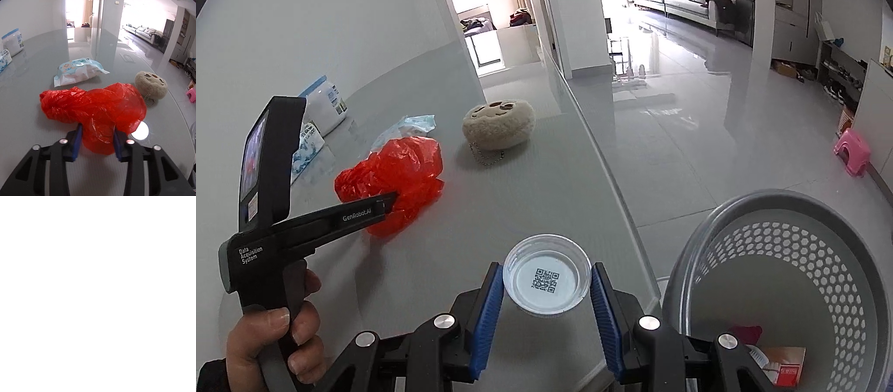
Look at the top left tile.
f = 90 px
Please determine whether the red plastic bag @ <93, 108> is closer to the camera than the fluffy beige plush @ <151, 85>.
yes
Which is the more distant of point <107, 164> and the grey counter @ <21, 120>?
the grey counter @ <21, 120>
point <147, 38> further from lens than point <31, 132>
yes
